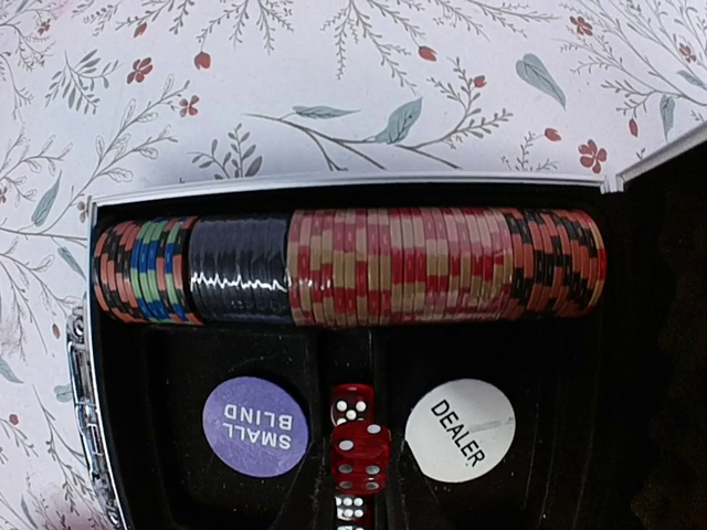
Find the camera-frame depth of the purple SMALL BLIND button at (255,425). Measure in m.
0.142 meters
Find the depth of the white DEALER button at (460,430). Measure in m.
0.139 meters
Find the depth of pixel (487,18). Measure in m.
0.156 meters
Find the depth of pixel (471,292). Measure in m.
0.109 meters
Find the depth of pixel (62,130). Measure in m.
0.163 meters
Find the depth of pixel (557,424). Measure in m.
0.127 meters
